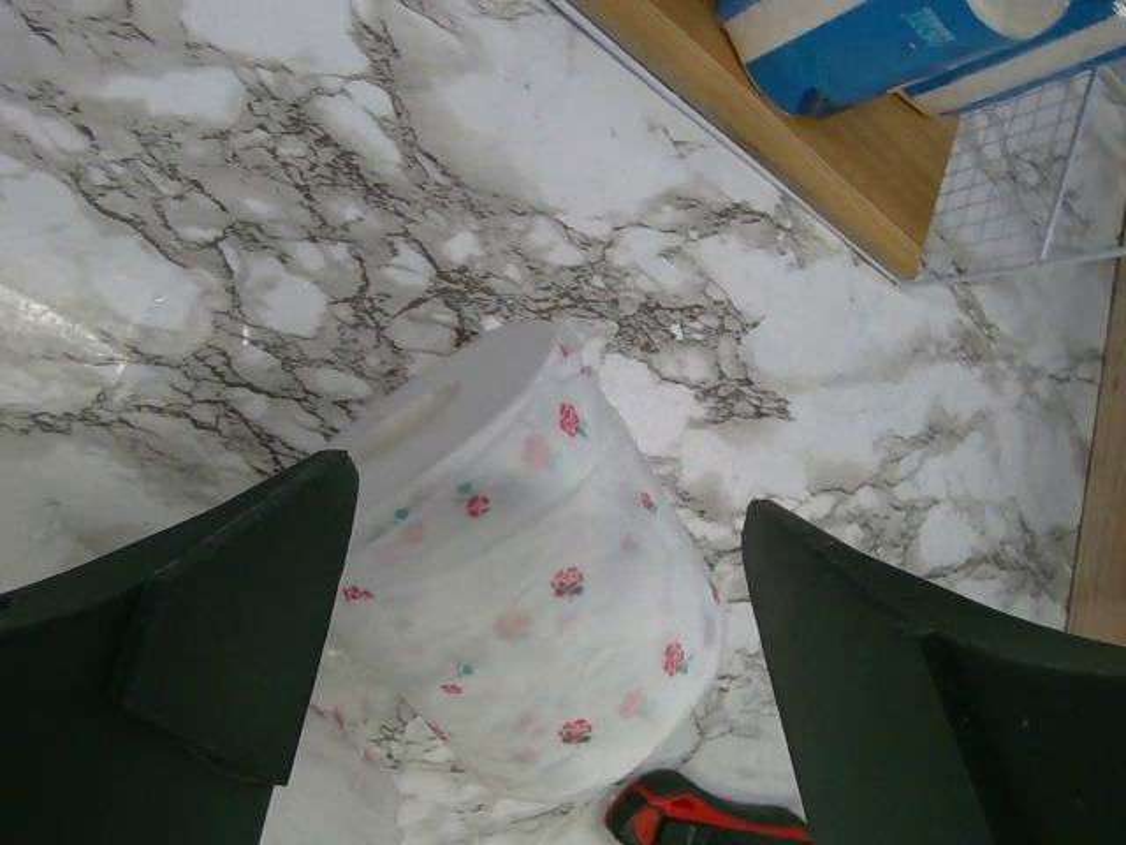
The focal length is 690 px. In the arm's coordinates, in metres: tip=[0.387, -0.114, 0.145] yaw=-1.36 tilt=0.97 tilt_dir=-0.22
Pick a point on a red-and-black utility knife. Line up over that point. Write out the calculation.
Red-and-black utility knife: pixel (662, 808)
Spot straight below the gripper: (488, 504)
Gap right in the picture ~ 0.131 m
Gap up in the picture ~ -0.164 m
Picture right, in the arm's axes = (cos(yaw), sin(yaw)) = (cos(-1.36), sin(-1.36)) = (0.209, -0.978)
Picture up, in the arm's axes = (-sin(yaw), cos(yaw)) = (0.978, 0.209)
Move = gap right * picture right + gap up * picture up = 0.131 * (0.209, -0.978) + (-0.164) * (0.978, 0.209) = (-0.133, -0.162) m
New position = tip + move = (0.387, -0.114) + (-0.133, -0.162) = (0.254, -0.276) m
Length of the move = sqrt((-0.133)**2 + (-0.162)**2) = 0.210 m
Lined up to begin with (within 0.02 m)? 0.210 >= 0.02, so no
